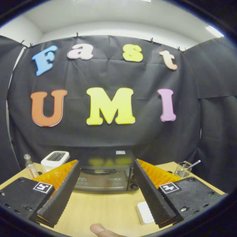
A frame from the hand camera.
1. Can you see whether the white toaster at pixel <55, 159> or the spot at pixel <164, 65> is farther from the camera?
The spot at pixel <164, 65>, it's more distant.
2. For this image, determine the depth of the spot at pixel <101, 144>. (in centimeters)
The spot at pixel <101, 144> sits about 71.7 cm away.
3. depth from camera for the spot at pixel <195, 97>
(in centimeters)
Looks like 84.5 cm.
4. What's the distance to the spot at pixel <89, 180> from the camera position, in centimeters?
Around 41.7 cm.
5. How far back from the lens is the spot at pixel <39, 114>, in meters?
Close to 0.632 m.
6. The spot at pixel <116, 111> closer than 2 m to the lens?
yes
